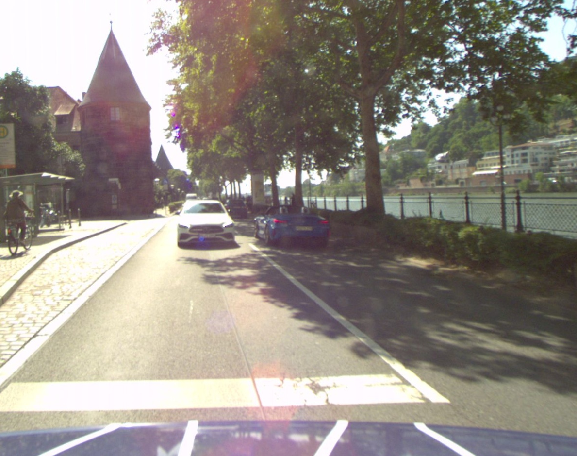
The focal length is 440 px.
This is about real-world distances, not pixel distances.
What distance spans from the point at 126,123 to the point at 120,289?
3903 centimetres

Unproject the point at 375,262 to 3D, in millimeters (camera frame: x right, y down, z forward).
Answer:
(2038, 851, 12215)

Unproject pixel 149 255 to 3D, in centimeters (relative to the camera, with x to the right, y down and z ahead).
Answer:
(-410, 81, 1231)

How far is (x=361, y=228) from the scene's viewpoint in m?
15.6

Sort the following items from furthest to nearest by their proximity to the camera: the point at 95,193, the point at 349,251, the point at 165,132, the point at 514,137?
1. the point at 165,132
2. the point at 95,193
3. the point at 514,137
4. the point at 349,251

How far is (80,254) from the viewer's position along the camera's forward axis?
1213 cm

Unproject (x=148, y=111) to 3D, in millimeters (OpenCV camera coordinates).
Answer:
(-15544, -12672, 45568)

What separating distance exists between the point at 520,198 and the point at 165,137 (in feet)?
124

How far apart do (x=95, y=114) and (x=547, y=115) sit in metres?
38.1

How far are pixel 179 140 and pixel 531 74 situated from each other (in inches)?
1370

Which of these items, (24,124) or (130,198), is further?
(130,198)

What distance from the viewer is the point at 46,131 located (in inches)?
1268

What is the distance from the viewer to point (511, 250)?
28.5 feet

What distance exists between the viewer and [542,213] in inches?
557

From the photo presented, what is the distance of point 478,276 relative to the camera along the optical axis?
972 cm

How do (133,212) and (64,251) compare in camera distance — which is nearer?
(64,251)

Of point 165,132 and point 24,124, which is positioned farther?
point 165,132

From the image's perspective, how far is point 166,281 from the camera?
852cm

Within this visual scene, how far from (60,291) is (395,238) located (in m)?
9.03

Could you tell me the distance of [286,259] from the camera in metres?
12.3

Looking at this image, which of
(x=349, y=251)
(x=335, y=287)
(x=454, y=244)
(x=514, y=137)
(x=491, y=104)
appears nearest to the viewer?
(x=335, y=287)

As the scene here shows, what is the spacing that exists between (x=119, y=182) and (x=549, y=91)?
3697 centimetres

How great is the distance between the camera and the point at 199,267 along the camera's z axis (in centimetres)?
1044
